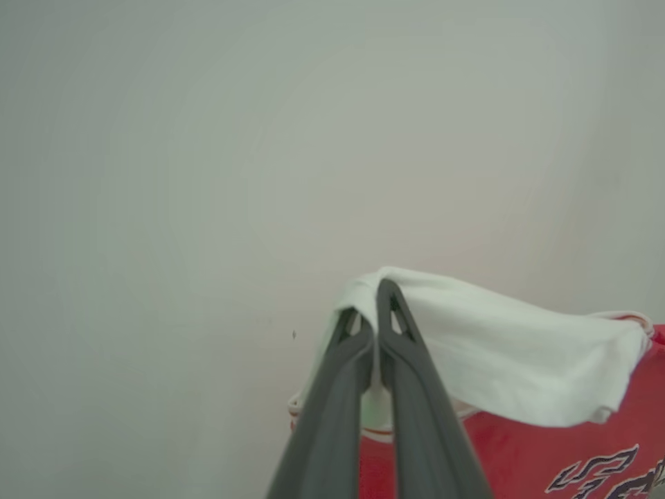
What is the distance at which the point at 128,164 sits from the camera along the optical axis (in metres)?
0.27

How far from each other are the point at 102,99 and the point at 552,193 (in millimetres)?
463

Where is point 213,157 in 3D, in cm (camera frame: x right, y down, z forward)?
(-9.5, -7.4, 28.9)

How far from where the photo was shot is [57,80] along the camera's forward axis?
0.25m

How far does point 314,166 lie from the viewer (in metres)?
0.31

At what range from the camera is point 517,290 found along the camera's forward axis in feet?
1.34

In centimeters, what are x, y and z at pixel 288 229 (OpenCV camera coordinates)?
(-3.9, -1.8, 31.8)

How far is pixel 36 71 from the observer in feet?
0.81

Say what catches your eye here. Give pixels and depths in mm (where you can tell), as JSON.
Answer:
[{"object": "pale wall", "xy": [129, 138], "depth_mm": 271}, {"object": "red garment", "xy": [545, 443]}]

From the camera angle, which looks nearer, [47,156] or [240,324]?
[47,156]

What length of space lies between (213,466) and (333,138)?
0.35m

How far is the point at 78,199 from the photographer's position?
27.1cm

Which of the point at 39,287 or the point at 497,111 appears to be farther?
the point at 497,111

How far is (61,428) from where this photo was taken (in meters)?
0.31

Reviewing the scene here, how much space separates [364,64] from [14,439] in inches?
17.63

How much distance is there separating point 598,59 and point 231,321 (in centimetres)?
50.9

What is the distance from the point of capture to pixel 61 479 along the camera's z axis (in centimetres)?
31.6

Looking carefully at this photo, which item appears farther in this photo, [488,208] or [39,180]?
[488,208]
